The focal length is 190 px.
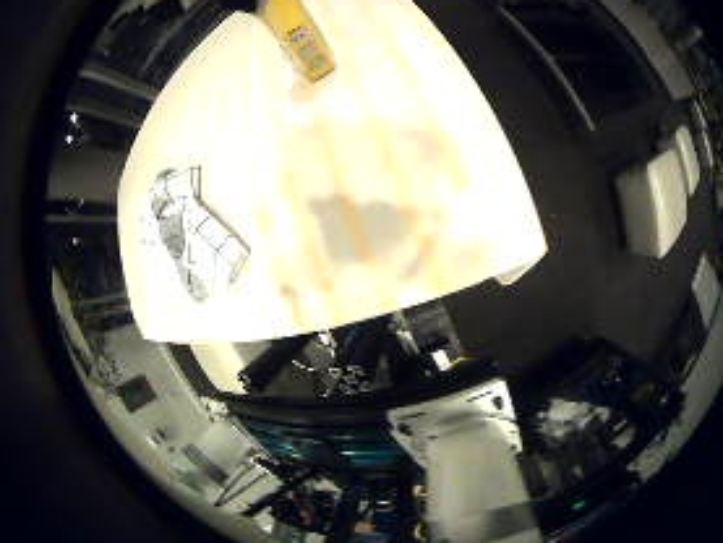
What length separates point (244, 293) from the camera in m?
0.303

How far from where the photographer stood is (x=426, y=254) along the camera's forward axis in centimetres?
20.7

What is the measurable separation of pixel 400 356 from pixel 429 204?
1.633 ft

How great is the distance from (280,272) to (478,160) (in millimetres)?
286

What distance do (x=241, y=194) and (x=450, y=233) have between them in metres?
0.301

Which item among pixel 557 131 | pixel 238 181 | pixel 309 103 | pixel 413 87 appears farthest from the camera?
pixel 557 131

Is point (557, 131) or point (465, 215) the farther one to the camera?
point (557, 131)

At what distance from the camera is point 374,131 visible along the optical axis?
19.3 centimetres

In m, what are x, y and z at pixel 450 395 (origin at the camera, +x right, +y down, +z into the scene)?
(0.084, 0.136, 0.183)

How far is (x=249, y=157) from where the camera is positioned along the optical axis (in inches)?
10.03

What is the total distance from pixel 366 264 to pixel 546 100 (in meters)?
1.209

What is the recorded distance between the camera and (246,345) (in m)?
0.897

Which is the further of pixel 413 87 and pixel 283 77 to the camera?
pixel 283 77

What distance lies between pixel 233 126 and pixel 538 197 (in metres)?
1.048

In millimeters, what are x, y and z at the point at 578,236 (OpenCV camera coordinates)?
(978, -94, 553)

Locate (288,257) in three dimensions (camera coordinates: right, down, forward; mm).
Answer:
(-97, -16, 260)

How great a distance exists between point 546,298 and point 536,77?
3.838 feet

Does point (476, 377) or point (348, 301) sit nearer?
point (476, 377)

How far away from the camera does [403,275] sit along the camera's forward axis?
0.721ft

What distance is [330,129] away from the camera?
0.209 m

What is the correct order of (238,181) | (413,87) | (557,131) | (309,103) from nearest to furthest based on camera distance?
1. (413,87)
2. (309,103)
3. (238,181)
4. (557,131)

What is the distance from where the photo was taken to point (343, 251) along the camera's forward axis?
0.771ft

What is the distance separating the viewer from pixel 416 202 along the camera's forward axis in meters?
0.198
